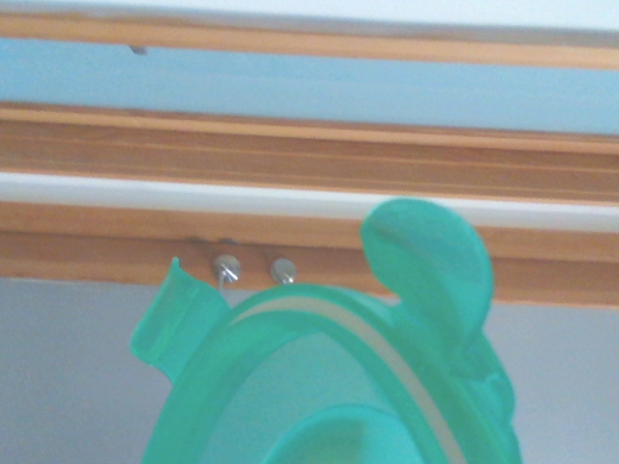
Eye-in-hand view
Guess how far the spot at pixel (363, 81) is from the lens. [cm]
About 142.1 centimetres from the camera.
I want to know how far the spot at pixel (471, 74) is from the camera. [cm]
136.1 centimetres.
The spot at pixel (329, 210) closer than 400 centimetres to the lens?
yep
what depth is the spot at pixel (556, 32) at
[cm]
Approximately 86.7 centimetres.
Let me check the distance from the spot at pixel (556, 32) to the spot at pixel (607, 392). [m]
My estimate is 1.207 metres.
